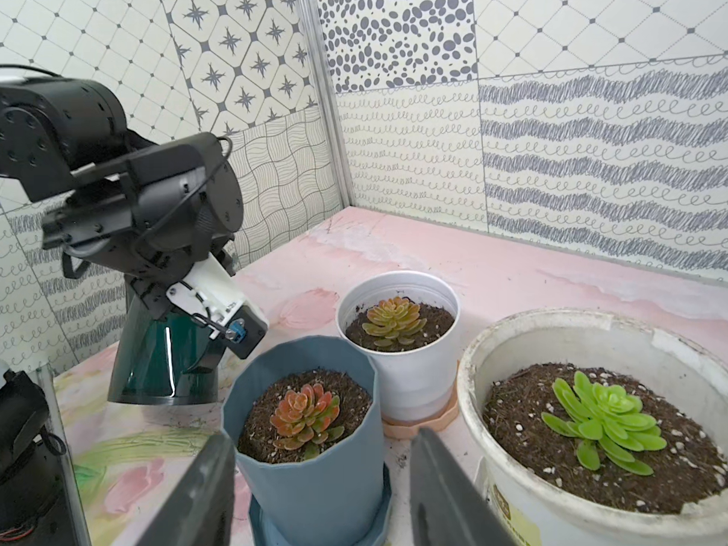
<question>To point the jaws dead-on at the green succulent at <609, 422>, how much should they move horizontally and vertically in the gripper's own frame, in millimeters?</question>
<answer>right by 185 millimetres / down by 135 millimetres</answer>
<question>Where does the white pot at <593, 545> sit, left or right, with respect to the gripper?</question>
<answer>right</answer>
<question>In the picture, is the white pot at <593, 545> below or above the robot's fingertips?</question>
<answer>below</answer>
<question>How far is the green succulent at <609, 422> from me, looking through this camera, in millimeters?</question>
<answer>approx. 258 millimetres</answer>
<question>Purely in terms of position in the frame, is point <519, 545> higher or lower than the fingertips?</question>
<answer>lower</answer>
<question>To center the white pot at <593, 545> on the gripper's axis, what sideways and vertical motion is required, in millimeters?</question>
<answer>right by 152 millimetres / down by 163 millimetres</answer>
